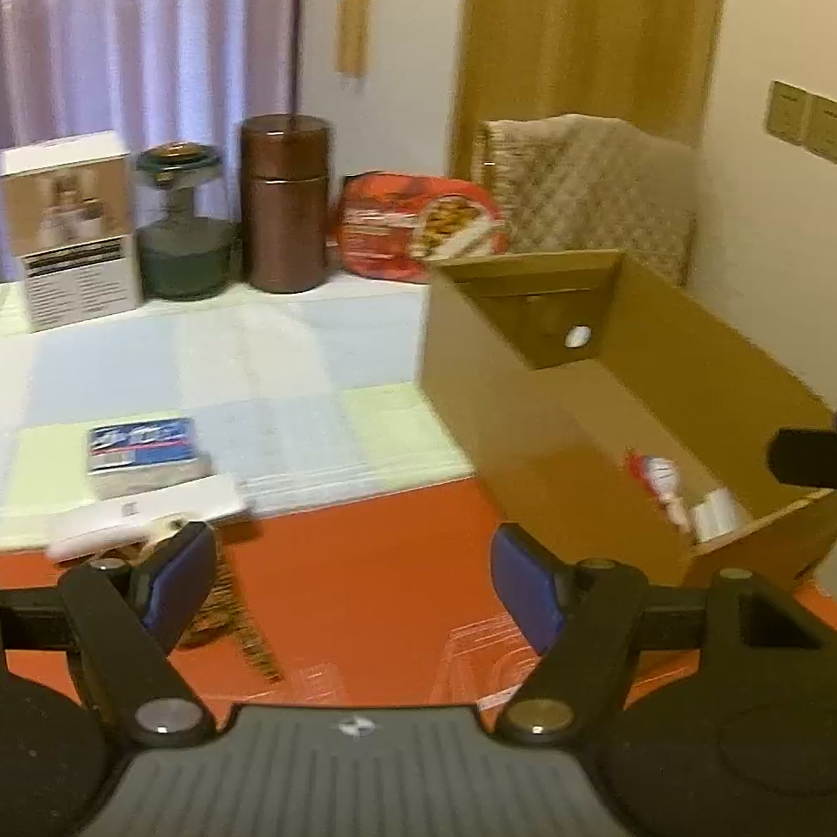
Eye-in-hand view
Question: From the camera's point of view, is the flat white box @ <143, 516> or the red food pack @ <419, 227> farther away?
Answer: red food pack

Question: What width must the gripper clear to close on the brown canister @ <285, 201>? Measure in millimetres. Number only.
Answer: 101

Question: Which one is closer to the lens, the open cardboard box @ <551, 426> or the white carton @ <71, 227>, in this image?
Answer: open cardboard box

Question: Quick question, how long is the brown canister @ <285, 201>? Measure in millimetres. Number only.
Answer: 208

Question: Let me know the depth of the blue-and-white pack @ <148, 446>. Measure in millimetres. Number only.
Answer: 434

